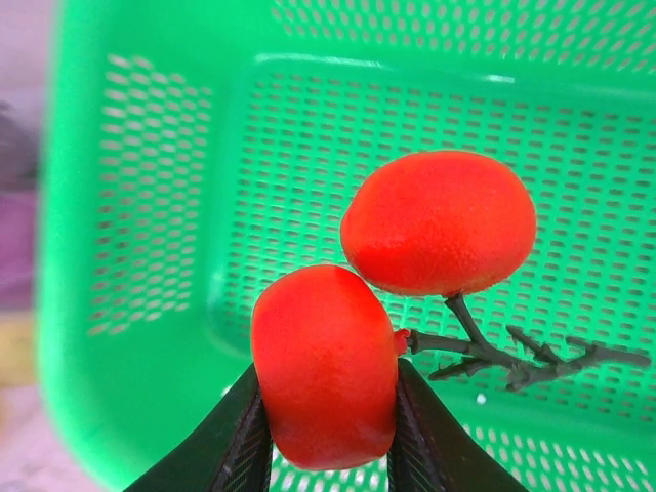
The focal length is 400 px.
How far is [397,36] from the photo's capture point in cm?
20.6

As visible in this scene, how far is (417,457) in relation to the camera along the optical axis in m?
0.062

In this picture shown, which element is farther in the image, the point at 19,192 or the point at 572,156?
the point at 19,192

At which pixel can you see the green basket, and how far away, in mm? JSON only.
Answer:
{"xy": [144, 205], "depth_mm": 205}

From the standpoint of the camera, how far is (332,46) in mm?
223

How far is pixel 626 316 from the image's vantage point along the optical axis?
0.753ft

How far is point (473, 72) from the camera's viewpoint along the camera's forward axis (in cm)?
22.3

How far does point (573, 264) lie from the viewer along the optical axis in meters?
0.230

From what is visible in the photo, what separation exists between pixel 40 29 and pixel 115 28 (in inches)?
5.86

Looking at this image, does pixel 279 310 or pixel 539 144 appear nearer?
pixel 279 310

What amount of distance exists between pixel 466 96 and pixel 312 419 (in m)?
0.211

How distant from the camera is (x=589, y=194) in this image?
0.224 meters

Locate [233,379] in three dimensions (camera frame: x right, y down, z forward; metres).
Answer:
(-0.059, 0.087, 0.256)

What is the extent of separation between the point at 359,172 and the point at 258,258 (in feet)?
0.272

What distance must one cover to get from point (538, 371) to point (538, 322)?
0.030 metres

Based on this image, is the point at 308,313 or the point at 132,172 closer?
the point at 308,313

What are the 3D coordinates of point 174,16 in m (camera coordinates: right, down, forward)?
(-0.069, -0.104, 0.183)

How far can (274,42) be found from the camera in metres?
0.225
